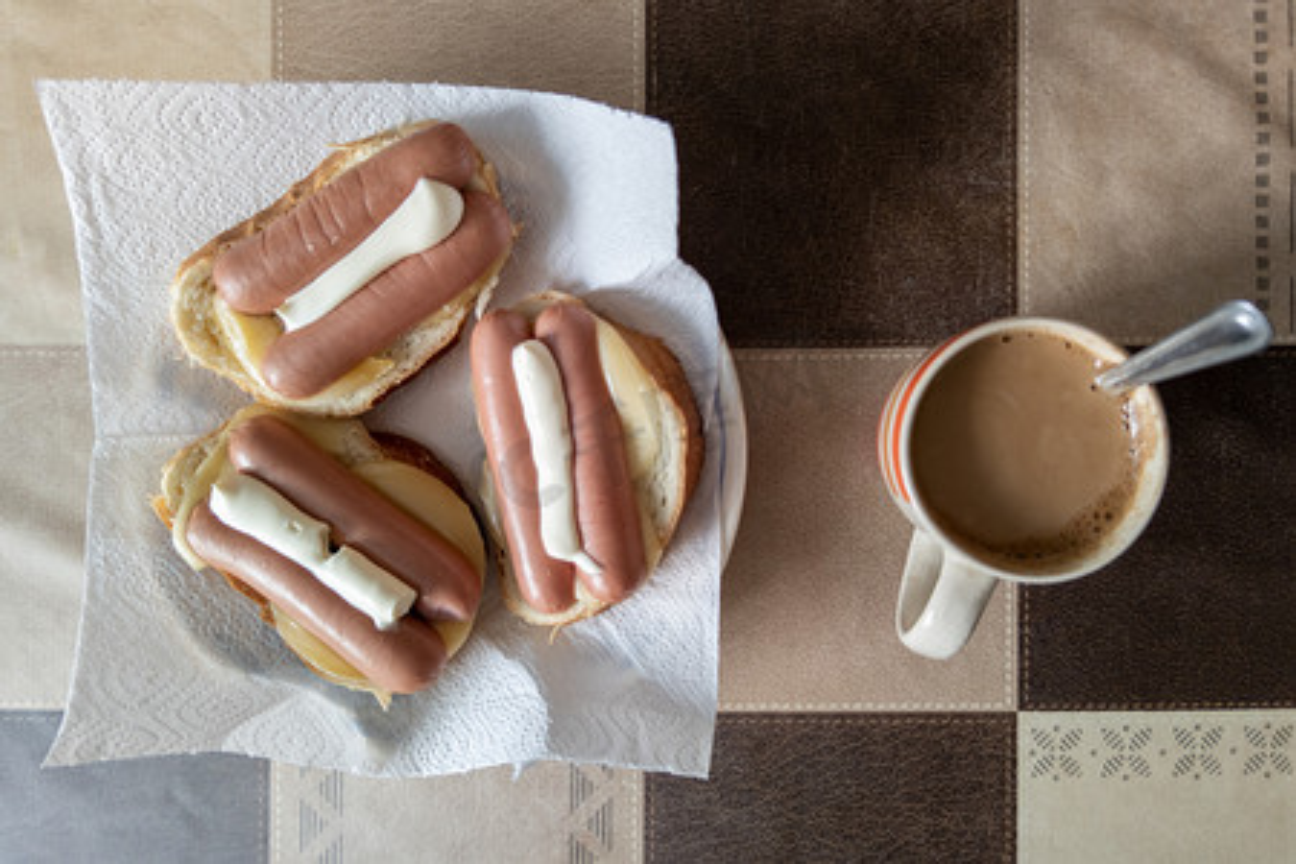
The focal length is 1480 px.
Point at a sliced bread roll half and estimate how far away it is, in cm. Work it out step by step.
Location: (263, 329)
Opposite edges: (191, 358), (499, 200)
Size in the image = √((499 − 191)² + (358 − 200)²) = 346 px
Real size ≈ 11.9 cm
Depth = focal length × real size ÷ size in the image = 1480 × 11.9 ÷ 346 = 50.9 cm
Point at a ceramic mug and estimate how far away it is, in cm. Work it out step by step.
Location: (940, 453)
Opposite edges: (911, 649), (1081, 326)
Size in the image = √((1081 − 911)² + (649 − 326)²) = 365 px
Real size ≈ 11.5 cm
Depth = focal length × real size ÷ size in the image = 1480 × 11.5 ÷ 365 = 46.6 cm
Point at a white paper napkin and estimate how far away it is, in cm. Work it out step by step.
Location: (162, 404)
Opposite edges: (231, 87), (491, 761)
Size in the image = √((491 − 231)² + (761 − 87)²) = 722 px
Real size ≈ 24.8 cm
Depth = focal length × real size ÷ size in the image = 1480 × 24.8 ÷ 722 = 50.8 cm
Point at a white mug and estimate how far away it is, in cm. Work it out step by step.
Location: (954, 563)
Opposite edges: (897, 632), (1110, 344)
Size in the image = √((1110 − 897)² + (632 − 344)²) = 358 px
Real size ≈ 11.3 cm
Depth = focal length × real size ÷ size in the image = 1480 × 11.3 ÷ 358 = 46.7 cm
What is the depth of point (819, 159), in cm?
53.0
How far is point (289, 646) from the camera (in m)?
0.521
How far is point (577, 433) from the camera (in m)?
0.487
